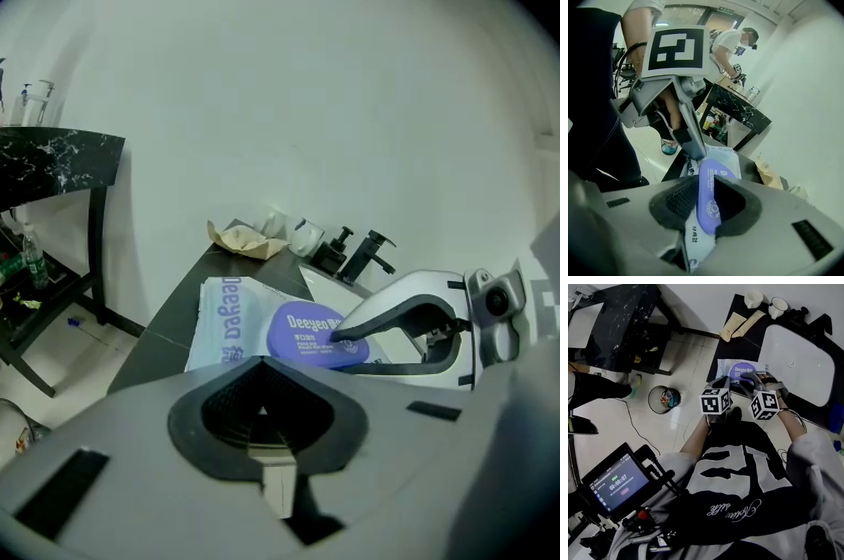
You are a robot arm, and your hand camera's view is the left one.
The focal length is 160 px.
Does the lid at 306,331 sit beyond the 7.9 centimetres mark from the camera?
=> Yep
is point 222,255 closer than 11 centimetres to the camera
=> Nope
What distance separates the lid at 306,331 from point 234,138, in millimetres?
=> About 478 millimetres.
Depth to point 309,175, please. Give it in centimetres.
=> Roughly 41 centimetres from the viewpoint.
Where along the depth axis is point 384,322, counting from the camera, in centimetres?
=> It's about 11 centimetres away.
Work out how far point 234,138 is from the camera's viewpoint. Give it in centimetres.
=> The camera is 34 centimetres from point 234,138.
